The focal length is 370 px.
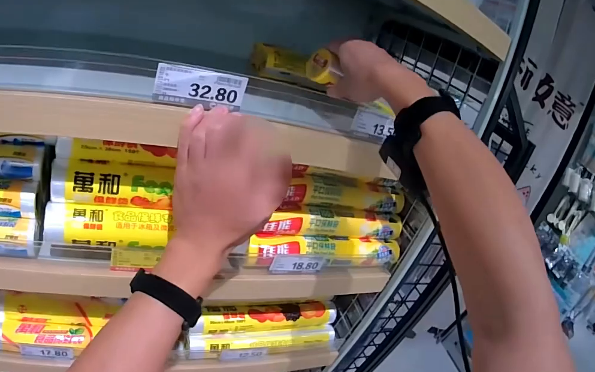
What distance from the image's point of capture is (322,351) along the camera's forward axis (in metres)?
0.730

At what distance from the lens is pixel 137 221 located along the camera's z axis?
40.9 cm

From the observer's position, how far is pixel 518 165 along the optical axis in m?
0.623

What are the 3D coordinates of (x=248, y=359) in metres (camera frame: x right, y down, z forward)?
(-0.079, 0.316, 0.623)

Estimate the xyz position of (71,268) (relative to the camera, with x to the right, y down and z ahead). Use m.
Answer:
(-0.283, 0.104, 0.398)

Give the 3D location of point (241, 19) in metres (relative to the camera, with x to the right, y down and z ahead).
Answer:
(-0.092, -0.318, 0.652)

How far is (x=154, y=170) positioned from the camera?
415 millimetres

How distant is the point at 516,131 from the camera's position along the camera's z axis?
1.912 feet

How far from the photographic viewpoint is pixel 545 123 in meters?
1.591

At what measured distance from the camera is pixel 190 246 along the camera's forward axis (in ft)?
1.100

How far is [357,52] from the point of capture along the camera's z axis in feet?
1.319

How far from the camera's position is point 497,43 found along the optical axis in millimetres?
477
